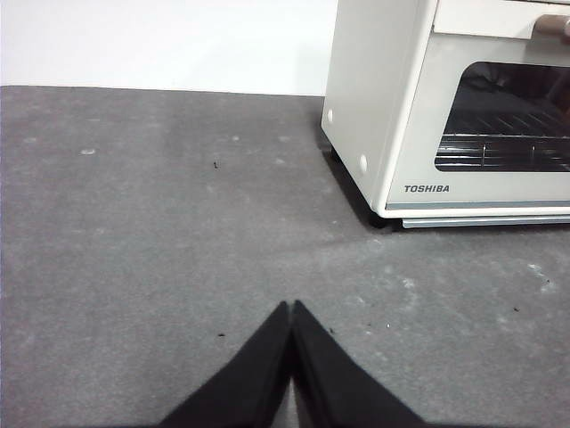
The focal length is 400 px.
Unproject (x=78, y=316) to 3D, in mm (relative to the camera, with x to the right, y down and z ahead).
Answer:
(-139, 66, 266)

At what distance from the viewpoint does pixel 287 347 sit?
10.3cm

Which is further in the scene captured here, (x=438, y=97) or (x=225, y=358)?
(x=438, y=97)

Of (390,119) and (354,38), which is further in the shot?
(354,38)

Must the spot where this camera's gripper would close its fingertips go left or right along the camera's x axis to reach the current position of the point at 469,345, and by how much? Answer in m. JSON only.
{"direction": "right", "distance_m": 0.120}

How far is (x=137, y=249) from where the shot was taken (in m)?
0.327

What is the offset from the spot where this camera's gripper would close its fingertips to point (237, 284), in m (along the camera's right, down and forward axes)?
(-0.042, 0.023, 0.180)

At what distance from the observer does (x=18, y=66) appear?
24.05 inches

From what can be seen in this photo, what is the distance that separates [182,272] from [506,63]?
0.284 meters

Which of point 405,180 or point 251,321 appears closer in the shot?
point 251,321

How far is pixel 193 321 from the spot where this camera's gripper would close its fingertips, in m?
0.167

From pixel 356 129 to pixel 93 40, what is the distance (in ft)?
1.513

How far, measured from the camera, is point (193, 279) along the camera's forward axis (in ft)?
0.997

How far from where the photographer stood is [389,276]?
12.86 inches

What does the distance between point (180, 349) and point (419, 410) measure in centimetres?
14.5

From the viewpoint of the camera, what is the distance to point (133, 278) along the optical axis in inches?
11.77

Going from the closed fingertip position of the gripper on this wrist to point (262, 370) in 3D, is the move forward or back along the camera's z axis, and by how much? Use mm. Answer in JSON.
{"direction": "back", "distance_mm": 41}

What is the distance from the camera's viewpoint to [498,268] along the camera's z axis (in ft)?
1.145

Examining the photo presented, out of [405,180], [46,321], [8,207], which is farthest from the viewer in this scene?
[8,207]

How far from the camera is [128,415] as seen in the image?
21.4cm

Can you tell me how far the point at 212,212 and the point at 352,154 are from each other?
14.7 cm

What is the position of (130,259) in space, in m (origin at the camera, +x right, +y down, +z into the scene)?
(-0.125, 0.035, 0.316)

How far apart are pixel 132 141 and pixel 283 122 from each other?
215 millimetres

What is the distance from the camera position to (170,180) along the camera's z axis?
0.425 metres

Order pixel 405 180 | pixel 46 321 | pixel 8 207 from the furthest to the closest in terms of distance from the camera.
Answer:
pixel 8 207, pixel 405 180, pixel 46 321

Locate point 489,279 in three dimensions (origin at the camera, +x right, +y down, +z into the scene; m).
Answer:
(0.163, 0.054, 0.336)

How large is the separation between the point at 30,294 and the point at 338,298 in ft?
0.704
